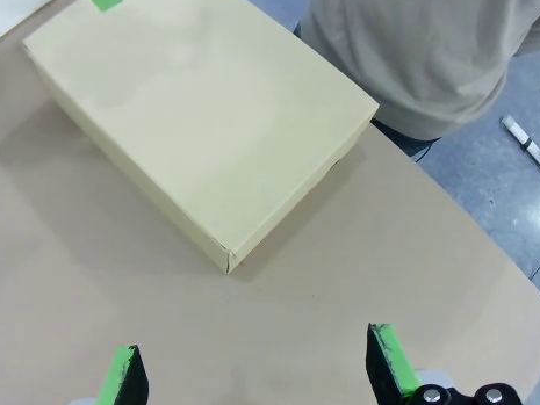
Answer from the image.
Give me the range from the camera to the spot at pixel 533,163. (Unit: centimeters) Digits only.
Answer: 161.3
How far does the camera sit from the spot at pixel 407,404, in centimeters? Digits only.
Answer: 9.0
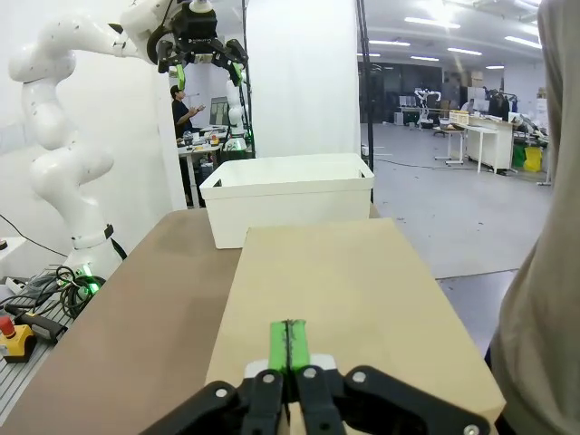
Give me the range from the camera to the spot at pixel 207,351. (Unit: centimeters) Digits only.
Answer: 41.5
How far does the camera sit from the spot at pixel 473,159, in centimeters? Digits only.
Answer: 483.8
